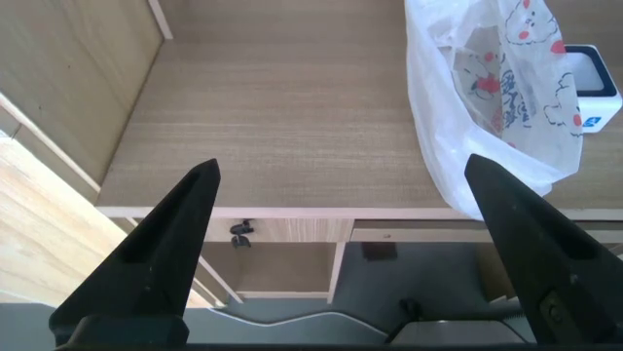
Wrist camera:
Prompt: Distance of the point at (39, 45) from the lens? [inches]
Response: It's 12.4 inches away.

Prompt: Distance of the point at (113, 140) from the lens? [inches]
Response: It's 16.8 inches away.

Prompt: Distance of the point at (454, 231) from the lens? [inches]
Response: It's 18.8 inches away.

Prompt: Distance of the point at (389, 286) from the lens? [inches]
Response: It's 40.8 inches away.

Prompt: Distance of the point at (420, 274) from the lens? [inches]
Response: It's 41.6 inches away.

